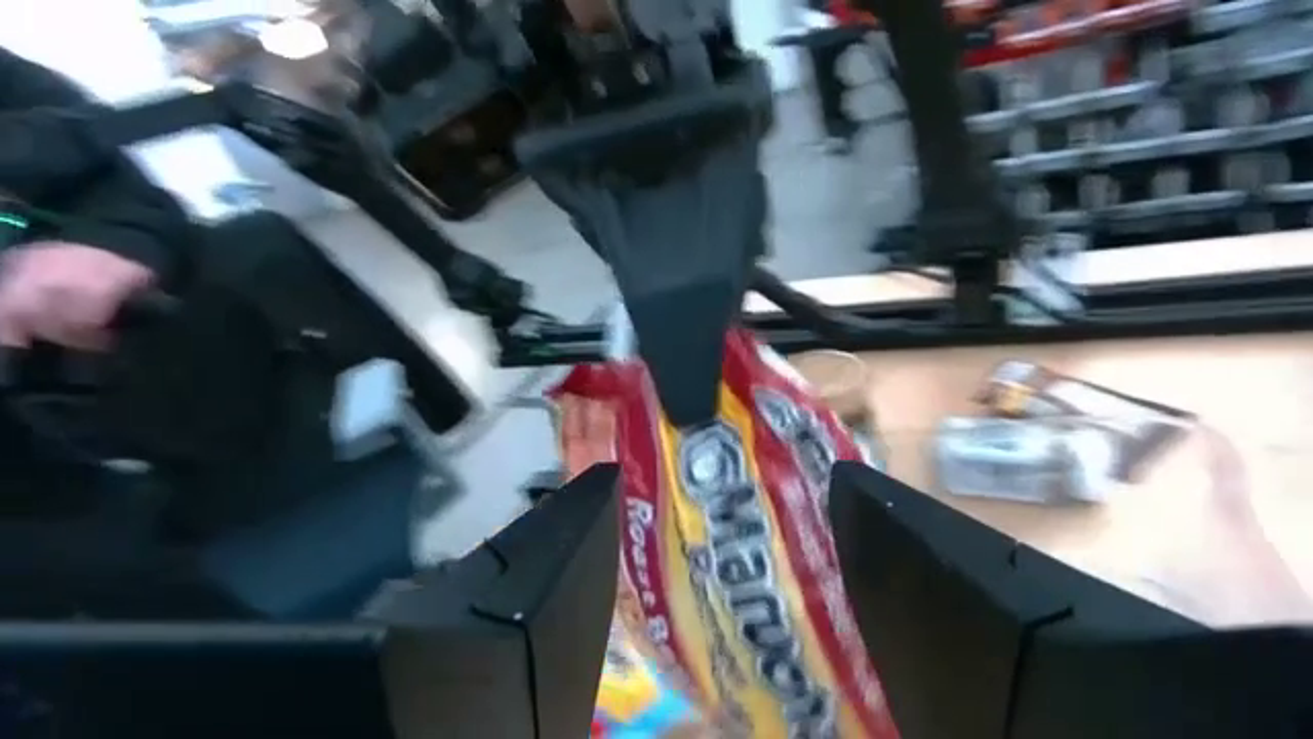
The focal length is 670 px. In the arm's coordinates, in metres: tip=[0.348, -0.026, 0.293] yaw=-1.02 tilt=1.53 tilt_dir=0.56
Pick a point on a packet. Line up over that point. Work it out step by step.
Packet: at (749, 598)
Going straight down, the gripper lands: below the image
Gap right in the image ≈ -0.003 m
Gap up in the image ≈ 0.029 m
Image right, in the arm's axes = (cos(yaw), sin(yaw)) = (cos(-1.02), sin(-1.02)) = (0.523, -0.852)
Image up, in the arm's axes = (-sin(yaw), cos(yaw)) = (0.852, 0.523)
Move = gap right × image right + gap up × image up = -0.003 × (0.523, -0.852) + 0.029 × (0.852, 0.523) = (0.023, 0.018) m
New position = tip + move = (0.348, -0.026) + (0.023, 0.018) = (0.371, -0.008) m
Length of the move = √(0.023² + 0.018²) = 0.029 m
Lined up to begin with (within 0.02 m)? 0.029 ≥ 0.02, so no
